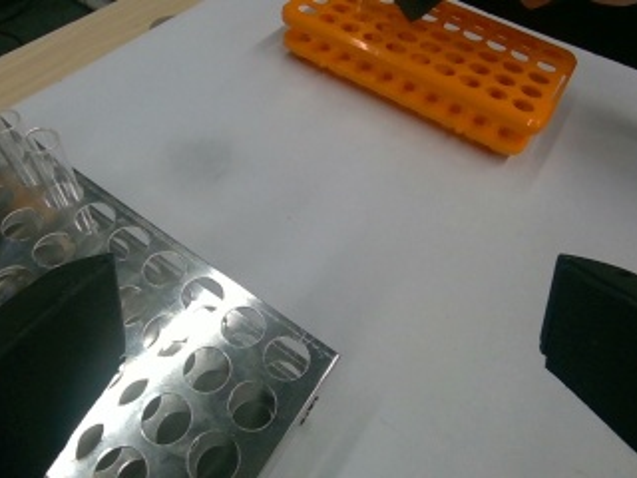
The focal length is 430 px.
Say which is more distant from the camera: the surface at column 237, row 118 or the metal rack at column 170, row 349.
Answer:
The surface at column 237, row 118
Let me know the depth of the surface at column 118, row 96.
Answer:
Around 36.1 centimetres
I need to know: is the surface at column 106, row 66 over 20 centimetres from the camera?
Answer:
Yes
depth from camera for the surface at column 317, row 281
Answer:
Around 28.8 centimetres
